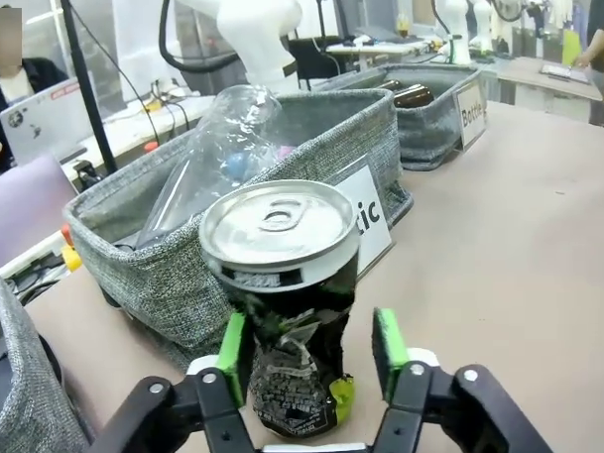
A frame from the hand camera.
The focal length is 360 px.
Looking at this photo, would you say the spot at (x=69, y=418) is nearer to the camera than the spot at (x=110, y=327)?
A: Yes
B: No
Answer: A
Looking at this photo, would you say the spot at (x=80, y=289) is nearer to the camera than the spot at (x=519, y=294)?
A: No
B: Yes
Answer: A
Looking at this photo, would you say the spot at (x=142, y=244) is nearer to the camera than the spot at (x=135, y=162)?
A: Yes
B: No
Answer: A
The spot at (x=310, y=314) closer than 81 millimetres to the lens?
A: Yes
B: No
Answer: B
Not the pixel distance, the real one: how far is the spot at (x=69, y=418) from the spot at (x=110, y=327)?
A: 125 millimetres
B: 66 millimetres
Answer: A
